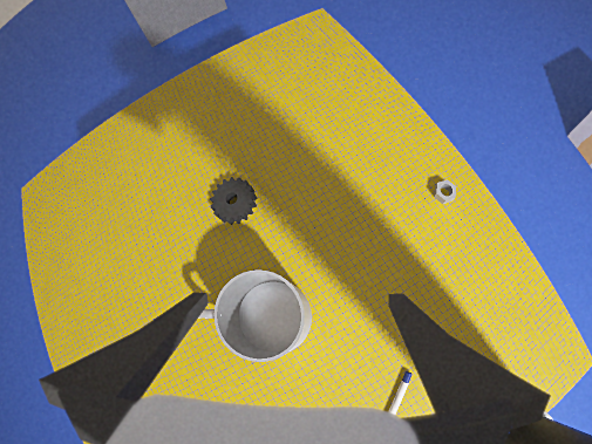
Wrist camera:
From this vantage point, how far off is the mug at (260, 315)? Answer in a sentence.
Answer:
From the look of it, the mug at (260, 315) is 0.374 meters from the camera.
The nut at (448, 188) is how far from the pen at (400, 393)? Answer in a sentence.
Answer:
The direct distance between the pen at (400, 393) and the nut at (448, 188) works out to 0.259 meters.
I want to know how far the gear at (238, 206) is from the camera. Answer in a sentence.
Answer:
The camera is separated from the gear at (238, 206) by 0.406 meters.
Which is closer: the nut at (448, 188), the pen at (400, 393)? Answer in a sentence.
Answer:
The nut at (448, 188) and the pen at (400, 393) differ in depth, and the closer of them is the pen.
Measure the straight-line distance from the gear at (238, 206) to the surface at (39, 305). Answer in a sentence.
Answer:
The surface at (39, 305) lies at a distance from the gear at (238, 206) of about 0.397 meters.
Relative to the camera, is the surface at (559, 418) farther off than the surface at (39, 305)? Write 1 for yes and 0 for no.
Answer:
1
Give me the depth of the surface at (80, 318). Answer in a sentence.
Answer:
The surface at (80, 318) lies at roughly 0.407 meters from the camera.
